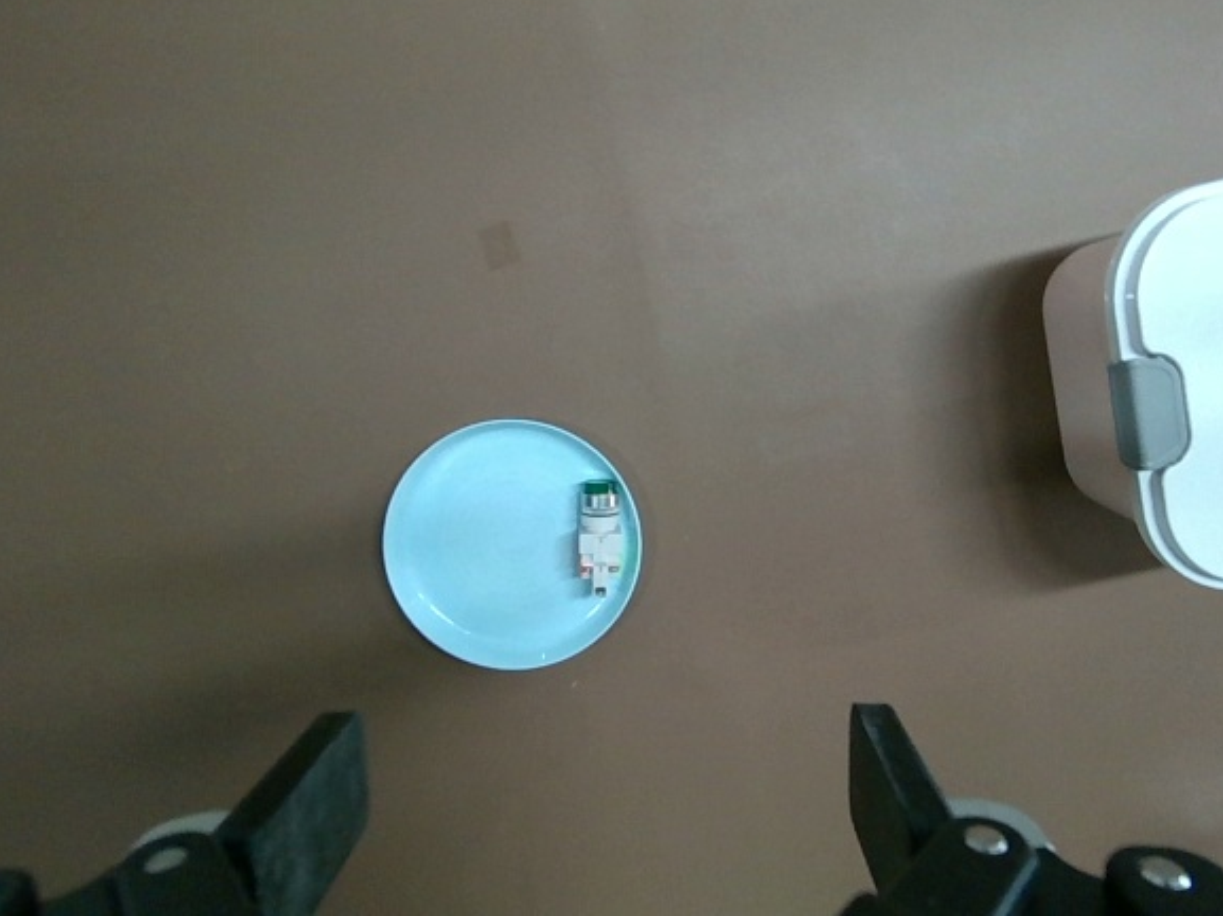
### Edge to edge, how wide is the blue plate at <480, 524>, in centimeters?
I'd say 18.4 cm.

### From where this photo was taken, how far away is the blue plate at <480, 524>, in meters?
Roughly 0.600 m from the viewpoint.

